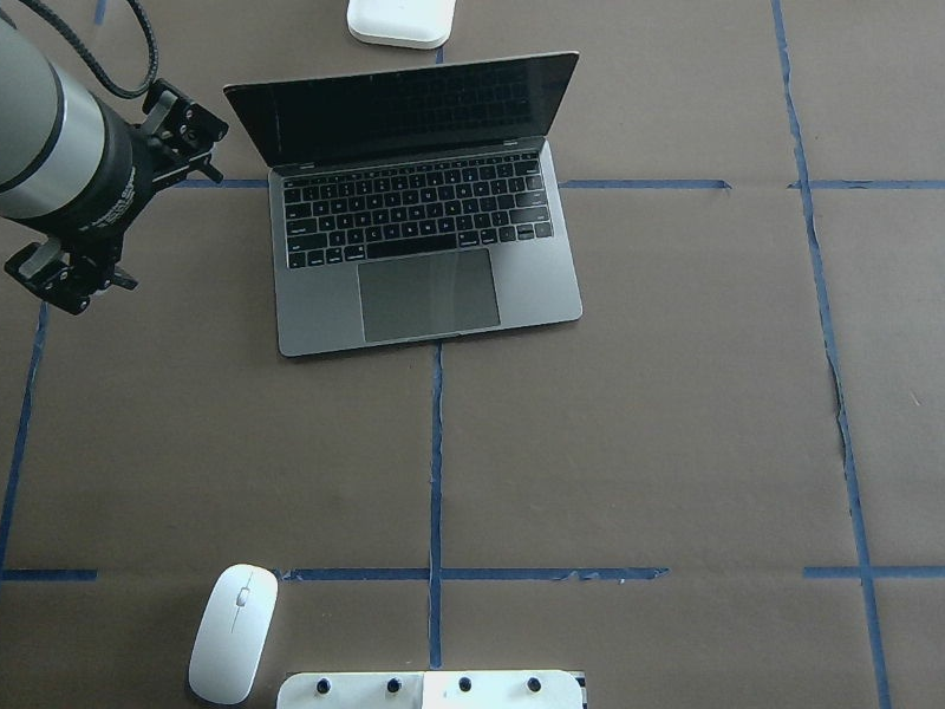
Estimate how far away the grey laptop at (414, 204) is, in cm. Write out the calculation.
Real span ≈ 30.5 cm
Edge pixels: (401, 68), (428, 340)
Apparent span = √((428 - 401)² + (340 - 68)²) = 273 px
Focal length ≈ 830 px
Depth = focal length · real span / apparent span = 830 · 30.5 / 273 = 92.7 cm
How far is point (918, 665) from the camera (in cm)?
73.3
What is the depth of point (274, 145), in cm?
89.5
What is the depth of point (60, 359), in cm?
82.3
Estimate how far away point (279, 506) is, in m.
0.778
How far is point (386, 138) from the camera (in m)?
0.898
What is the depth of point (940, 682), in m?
0.732
